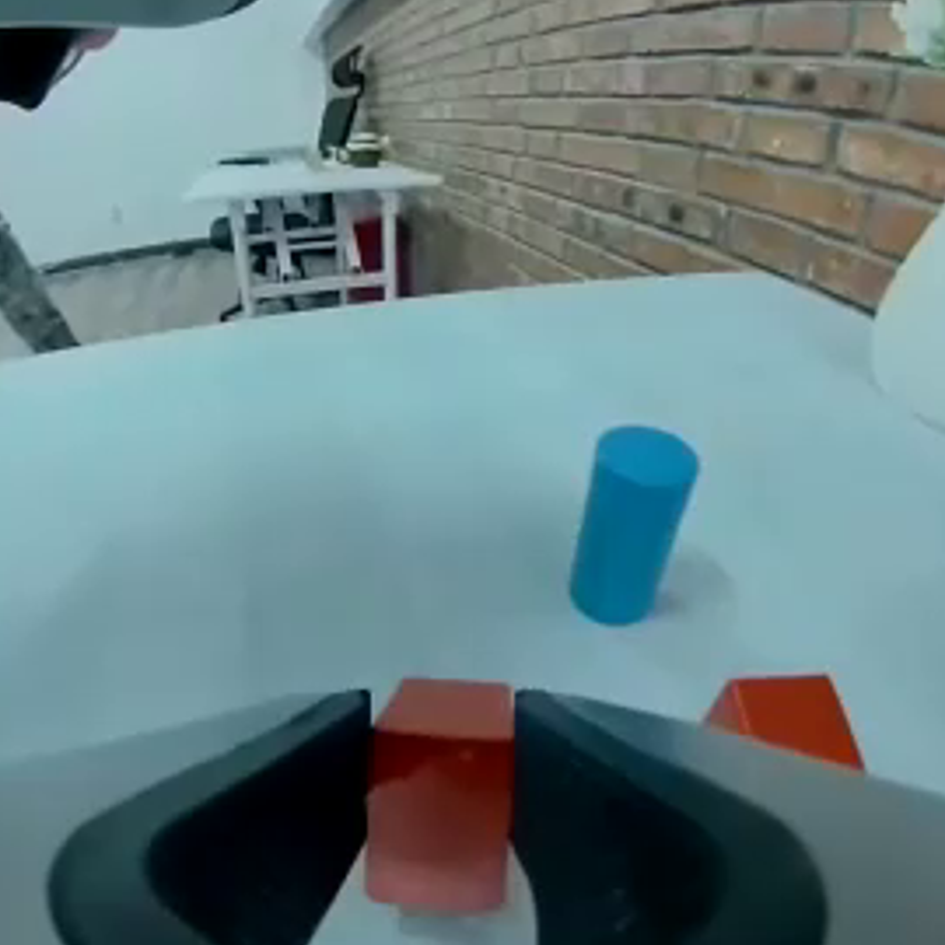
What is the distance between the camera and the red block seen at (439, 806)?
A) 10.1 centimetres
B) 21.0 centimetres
A) 10.1 centimetres

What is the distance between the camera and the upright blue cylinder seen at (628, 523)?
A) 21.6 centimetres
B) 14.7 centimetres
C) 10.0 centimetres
B) 14.7 centimetres

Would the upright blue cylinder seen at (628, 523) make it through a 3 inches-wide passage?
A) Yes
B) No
A) Yes

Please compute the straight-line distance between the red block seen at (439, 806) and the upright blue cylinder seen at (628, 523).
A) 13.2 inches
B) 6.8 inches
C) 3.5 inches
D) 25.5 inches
C) 3.5 inches

